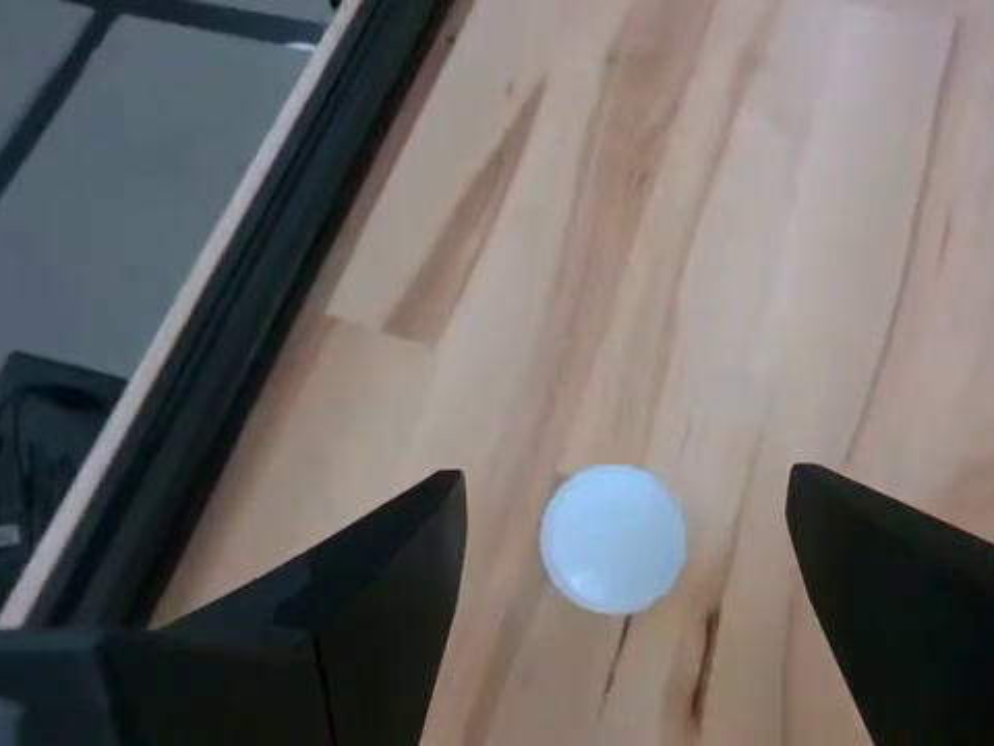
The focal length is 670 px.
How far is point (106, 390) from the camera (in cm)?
51.6
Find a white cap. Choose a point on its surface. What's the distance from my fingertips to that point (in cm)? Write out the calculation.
Where the fingertips would meet: at (623, 496), depth ~ 11.0 cm
White cap: at (614, 537), depth ~ 11.6 cm
Ahead = object depth - fingertip depth = 11.6 - 11.0 = 0.6 cm
Right of the fingertips ~ -0.1 cm
Down from the fingertips ~ 0.8 cm
Distance = sqrt(ahead**2 + right**2 + down**2) = sqrt(0.6**2 + (-0.1)**2 + 0.8**2) = 1.0 cm
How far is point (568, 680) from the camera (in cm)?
16.6
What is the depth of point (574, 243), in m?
0.21
